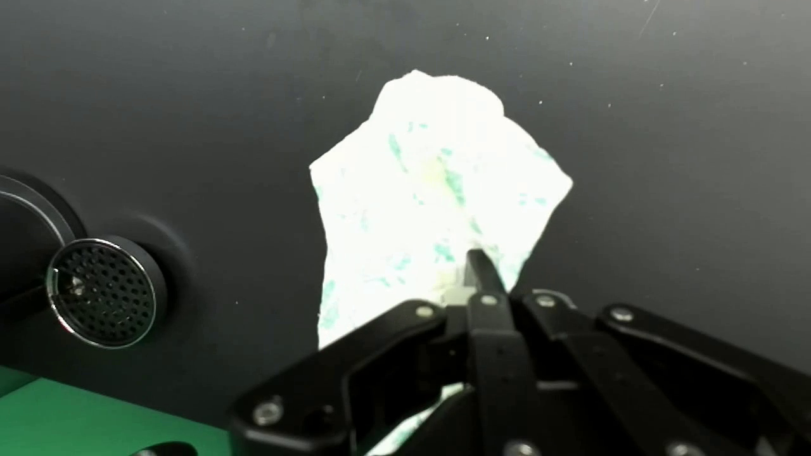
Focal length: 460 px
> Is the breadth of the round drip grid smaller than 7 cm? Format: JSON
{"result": false}
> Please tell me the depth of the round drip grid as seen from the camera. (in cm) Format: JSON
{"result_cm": 36.0}
